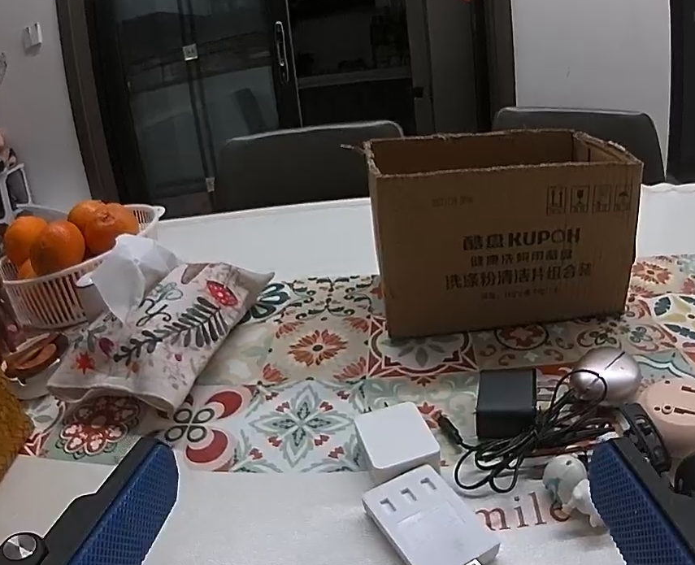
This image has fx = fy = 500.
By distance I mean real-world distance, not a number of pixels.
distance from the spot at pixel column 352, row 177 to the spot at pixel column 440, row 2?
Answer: 109.8cm.
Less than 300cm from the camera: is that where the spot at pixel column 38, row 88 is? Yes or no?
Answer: Yes.
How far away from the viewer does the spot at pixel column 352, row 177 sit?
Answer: 88.2cm.
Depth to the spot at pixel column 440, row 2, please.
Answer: 155.5cm.
